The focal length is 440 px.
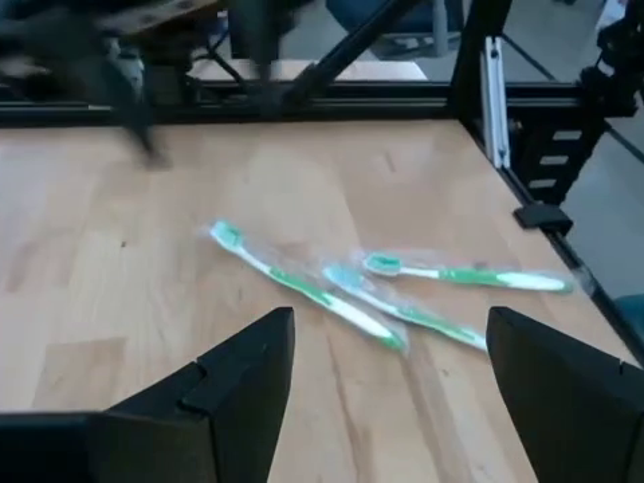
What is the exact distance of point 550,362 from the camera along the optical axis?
0.248 ft

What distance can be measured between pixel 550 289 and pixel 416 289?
120mm

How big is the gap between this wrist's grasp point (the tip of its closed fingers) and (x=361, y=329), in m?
0.221

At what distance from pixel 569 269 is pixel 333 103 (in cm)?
32.7

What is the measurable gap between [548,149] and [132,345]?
0.592 metres

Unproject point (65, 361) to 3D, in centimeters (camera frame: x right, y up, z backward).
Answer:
(-16.9, -7.9, -29.4)

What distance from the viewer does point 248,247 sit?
37.8cm

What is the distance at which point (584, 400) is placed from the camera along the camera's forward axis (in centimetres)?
6.7

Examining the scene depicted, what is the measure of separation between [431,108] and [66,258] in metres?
0.440

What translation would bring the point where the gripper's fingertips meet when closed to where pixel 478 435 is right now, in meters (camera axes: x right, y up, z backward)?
(0.084, -0.105, -0.163)

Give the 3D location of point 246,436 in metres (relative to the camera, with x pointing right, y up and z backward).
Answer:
(-0.013, -0.033, -0.073)

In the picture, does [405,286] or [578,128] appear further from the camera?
[578,128]

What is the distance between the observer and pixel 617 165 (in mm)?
2061

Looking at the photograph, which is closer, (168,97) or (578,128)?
(168,97)

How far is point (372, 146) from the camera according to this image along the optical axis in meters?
0.505

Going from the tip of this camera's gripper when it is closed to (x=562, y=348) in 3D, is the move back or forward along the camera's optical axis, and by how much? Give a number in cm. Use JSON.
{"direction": "back", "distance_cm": 3.1}

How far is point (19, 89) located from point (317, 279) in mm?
226

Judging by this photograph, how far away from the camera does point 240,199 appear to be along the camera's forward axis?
424 millimetres

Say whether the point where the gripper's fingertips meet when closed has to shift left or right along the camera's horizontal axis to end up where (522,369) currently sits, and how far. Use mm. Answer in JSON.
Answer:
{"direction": "right", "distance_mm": 24}

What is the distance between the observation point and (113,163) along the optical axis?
0.450m

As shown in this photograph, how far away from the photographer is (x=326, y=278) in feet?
1.177

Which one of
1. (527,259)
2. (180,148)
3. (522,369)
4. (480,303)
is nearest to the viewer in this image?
(522,369)

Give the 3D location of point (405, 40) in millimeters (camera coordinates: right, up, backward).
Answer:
(343, 816, -1750)

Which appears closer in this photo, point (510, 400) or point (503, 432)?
point (510, 400)

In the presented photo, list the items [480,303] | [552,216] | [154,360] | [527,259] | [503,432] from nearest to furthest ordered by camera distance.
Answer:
[503,432] < [154,360] < [480,303] < [527,259] < [552,216]

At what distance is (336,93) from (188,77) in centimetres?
17.9

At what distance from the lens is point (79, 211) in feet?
1.301
